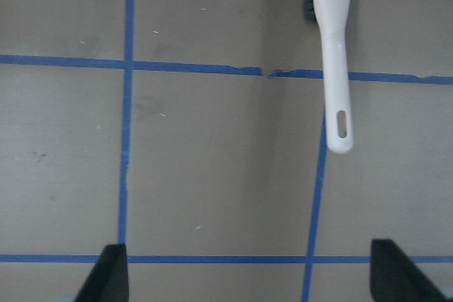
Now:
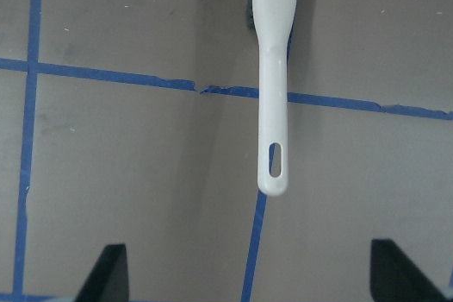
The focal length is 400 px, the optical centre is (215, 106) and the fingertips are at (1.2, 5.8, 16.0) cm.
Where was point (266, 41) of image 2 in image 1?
[327, 29]
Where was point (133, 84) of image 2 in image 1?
[211, 73]
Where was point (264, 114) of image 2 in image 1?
[330, 87]
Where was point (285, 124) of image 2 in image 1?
[348, 95]
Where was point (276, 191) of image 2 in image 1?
[344, 149]
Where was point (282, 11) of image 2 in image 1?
[340, 2]
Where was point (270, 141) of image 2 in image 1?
[336, 109]
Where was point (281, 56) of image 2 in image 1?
[340, 40]
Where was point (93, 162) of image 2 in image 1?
[180, 141]
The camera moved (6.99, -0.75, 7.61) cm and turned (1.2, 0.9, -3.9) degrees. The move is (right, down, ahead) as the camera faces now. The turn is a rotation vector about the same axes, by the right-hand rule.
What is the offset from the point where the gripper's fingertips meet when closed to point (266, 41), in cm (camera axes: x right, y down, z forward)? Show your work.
Same point in image 1: (327, 29)
Lens distortion: small
With the camera's turn undone = (327, 29) rotated by (-1.2, -0.9, 3.9) degrees = (325, 45)
Shift in x = 325 - 266 = 59 px
Pixels from centre = 325 - 215 = 110 px
Depth = (focal length * move right - pixels from centre * move ahead) / shift = (400 * 6.99 - 110 * 7.61) / 59 = (2796 - 837.1) / 59 = 1958.9 / 59 = 33.2 cm
Right of the camera = (x - centre x) * depth / focal length = (266 - 215) * 33.2 / 400 = 4.2 cm
Down from the camera = (y - centre y) * depth / focal length = (41 - 106) * 33.2 / 400 = -5.4 cm
Offset = (right, down, depth) - fingertips = (4.2, -5.4, 33.2) - (1.2, 5.8, 16.0) = (3.0, -11.2, 17.2) cm
Between the fingers? no
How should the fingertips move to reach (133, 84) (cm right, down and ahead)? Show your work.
Same point in image 1: (211, 73)
Lens distortion: small
With the camera's turn undone = (211, 73) rotated by (-1.2, -0.9, 3.9) degrees = (207, 81)
Shift in x = 207 - 133 = 74 px
Pixels from centre = 207 - 215 = -8 px
Depth = (focal length * move right - pixels from centre * move ahead) / shift = (400 * 6.99 - (-8) * 7.61) / 74 = (2796 - (-60.88)) / 74 = 2856.88 / 74 = 38.6 cm
Right of the camera = (x - centre x) * depth / focal length = (133 - 215) * 38.6 / 400 = -7.9 cm
Down from the camera = (y - centre y) * depth / focal length = (84 - 106) * 38.6 / 400 = -2.1 cm
Offset = (right, down, depth) - fingertips = (-7.9, -2.1, 38.6) - (1.2, 5.8, 16.0) = (-9.1, -7.9, 22.6) cm
Between the fingers? no
